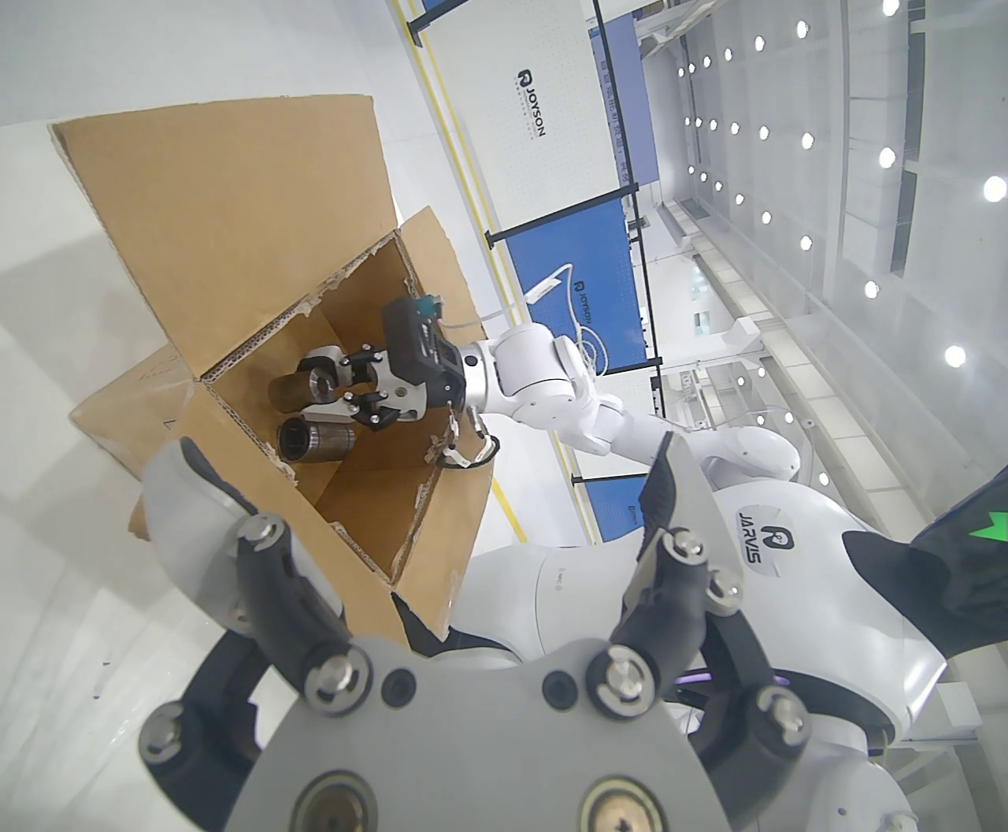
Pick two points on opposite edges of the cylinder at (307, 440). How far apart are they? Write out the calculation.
Physical size ≈ 8.1 cm
Edge pixels: (277, 440), (354, 440)
Size in the image = 354 − 277 = 77 px
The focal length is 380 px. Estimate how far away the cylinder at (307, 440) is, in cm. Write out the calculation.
Depth = focal length × physical size / size in the image = 380 × 8.1 / 77 = 40.0 cm
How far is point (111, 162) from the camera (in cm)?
14.0
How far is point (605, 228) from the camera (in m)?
2.69
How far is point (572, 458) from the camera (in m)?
4.03
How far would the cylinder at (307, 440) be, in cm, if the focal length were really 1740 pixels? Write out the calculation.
Depth = focal length × physical size / size in the image = 1740 × 8.1 / 77 = 183.0 cm
